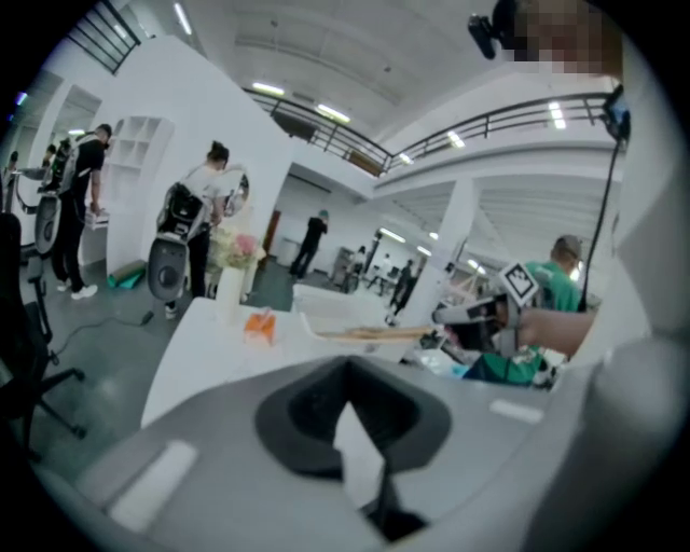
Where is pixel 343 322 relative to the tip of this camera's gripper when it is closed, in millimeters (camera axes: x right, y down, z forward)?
(-22, 125, 499)

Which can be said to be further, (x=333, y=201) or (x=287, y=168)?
(x=333, y=201)

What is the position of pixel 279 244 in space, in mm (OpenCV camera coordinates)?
(-1735, -836, 3974)

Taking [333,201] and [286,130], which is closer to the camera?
[286,130]

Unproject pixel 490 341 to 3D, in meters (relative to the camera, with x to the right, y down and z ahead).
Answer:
(0.254, 0.115, 0.221)

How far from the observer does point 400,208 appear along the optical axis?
3.977 metres

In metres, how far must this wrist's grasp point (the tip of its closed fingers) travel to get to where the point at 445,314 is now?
0.201

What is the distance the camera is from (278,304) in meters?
2.250

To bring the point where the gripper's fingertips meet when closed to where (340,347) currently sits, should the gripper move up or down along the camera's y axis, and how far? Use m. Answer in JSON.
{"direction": "down", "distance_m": 0.097}

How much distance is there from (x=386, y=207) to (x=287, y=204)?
2.624 m

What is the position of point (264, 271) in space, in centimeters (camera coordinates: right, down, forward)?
(-171.9, -11.2, 317.8)

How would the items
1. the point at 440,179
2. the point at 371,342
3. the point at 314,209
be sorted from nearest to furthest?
the point at 371,342 < the point at 440,179 < the point at 314,209

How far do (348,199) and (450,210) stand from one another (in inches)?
128.80

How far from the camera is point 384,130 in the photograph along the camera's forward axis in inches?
161.81

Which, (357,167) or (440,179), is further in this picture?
(357,167)

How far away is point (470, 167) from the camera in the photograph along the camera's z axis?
133.6 cm

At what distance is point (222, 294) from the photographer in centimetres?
43.4

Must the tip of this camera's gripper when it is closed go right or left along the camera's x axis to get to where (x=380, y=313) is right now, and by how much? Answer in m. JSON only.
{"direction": "right", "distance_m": 0.121}

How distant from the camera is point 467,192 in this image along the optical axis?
1375 millimetres

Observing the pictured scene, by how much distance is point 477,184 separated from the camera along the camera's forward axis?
135.3 cm

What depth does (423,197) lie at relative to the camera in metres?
2.951

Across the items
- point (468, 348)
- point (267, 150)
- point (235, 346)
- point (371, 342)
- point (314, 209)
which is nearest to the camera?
point (468, 348)

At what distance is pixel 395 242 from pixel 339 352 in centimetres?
569.5

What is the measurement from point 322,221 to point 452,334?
322.9 cm

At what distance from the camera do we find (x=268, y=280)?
284.8 centimetres

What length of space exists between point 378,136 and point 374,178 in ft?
8.821

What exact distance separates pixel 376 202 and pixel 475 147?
9.082 feet
